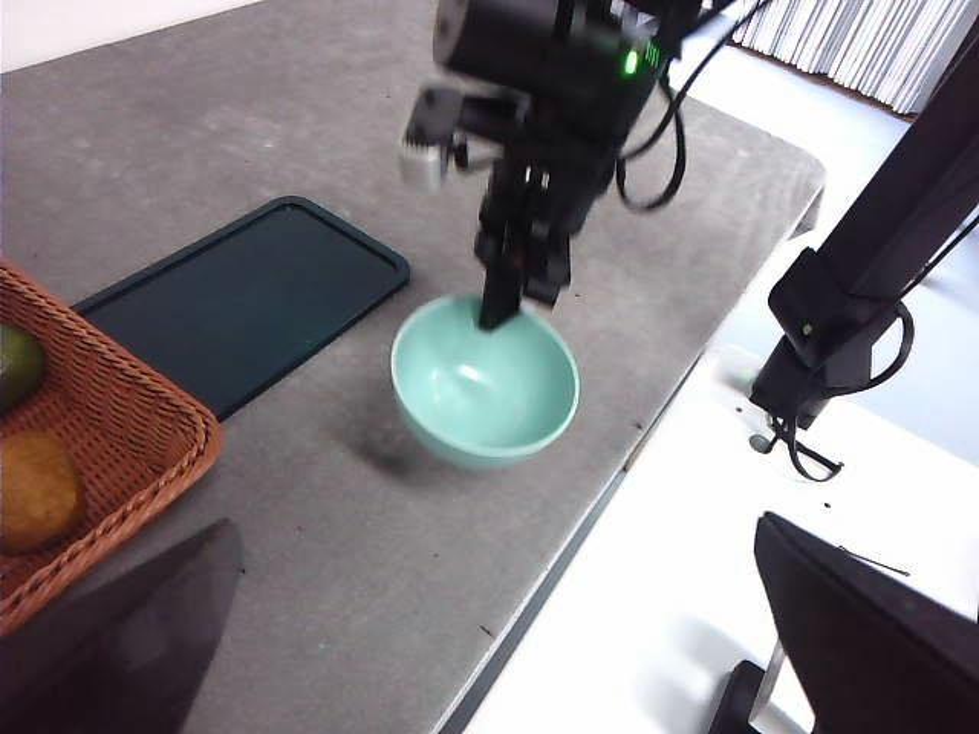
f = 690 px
The arm's lateral step to align the jaws with the wicker basket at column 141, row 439 is 23.8 cm to the left.
In the pointing direction, the distance still to close between the jaws and the wicker basket is 31.0 cm.
